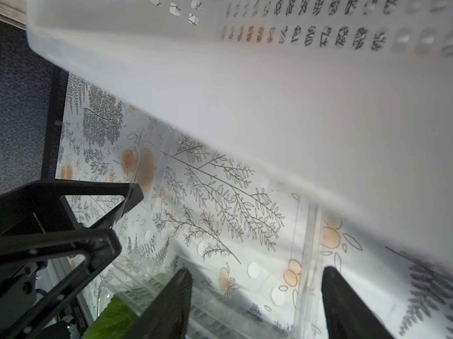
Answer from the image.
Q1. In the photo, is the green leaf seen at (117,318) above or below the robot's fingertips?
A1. In the photo, the green leaf seen at (117,318) is below the robot's fingertips.

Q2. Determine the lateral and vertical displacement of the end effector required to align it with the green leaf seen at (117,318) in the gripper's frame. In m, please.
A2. Go 0.090 m left and 0.066 m down.

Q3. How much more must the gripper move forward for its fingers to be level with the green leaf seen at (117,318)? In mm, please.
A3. 21 mm more.

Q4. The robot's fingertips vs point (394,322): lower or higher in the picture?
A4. In the picture, the robot's fingertips appear higher than point (394,322).

